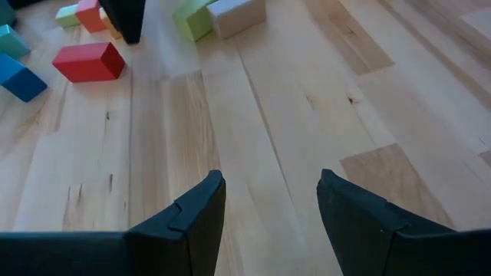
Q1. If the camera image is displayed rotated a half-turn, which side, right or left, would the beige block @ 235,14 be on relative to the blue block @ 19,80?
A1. left

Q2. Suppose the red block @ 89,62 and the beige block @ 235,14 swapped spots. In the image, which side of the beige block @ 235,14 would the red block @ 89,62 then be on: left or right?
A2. right

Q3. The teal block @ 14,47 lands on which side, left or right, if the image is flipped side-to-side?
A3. right

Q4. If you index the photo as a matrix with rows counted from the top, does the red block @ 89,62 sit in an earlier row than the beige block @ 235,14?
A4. no

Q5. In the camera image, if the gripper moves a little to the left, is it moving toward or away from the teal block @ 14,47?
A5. toward

